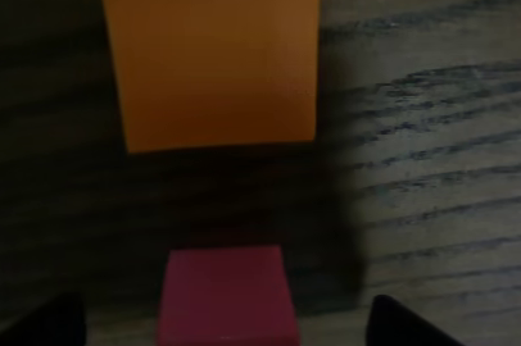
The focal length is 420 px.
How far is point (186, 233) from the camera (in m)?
0.092
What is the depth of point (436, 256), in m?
0.097
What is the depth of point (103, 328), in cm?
10.4
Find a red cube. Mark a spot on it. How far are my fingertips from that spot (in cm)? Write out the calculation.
Where the fingertips would meet: at (221, 319), depth ~ 9.6 cm
Red cube: at (227, 344), depth ~ 7.0 cm
Forward = object depth - fingertip depth = 7.0 - 9.6 = -2.6 cm
Right of the fingertips ~ 0.1 cm
Down from the fingertips ~ -0.6 cm
Straight-line distance = sqrt(forward**2 + right**2 + down**2) = sqrt((-2.6)**2 + 0.1**2 + (-0.6)**2) = 2.7 cm
